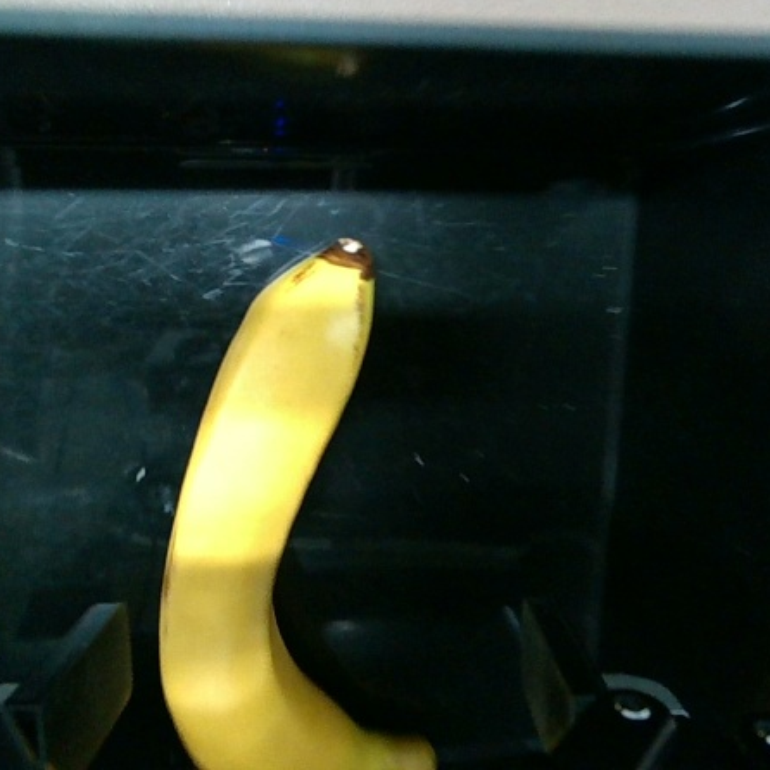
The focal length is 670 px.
[INFO] the long curved yellow banana @ column 249, row 548 left/right of gripper: Left
[INFO] forward gap from the fingertips along the tool axis to the long curved yellow banana @ column 249, row 548: 2.6 cm
[INFO] vertical error from the tool axis to the long curved yellow banana @ column 249, row 548, wrist view: Up 0.7 cm
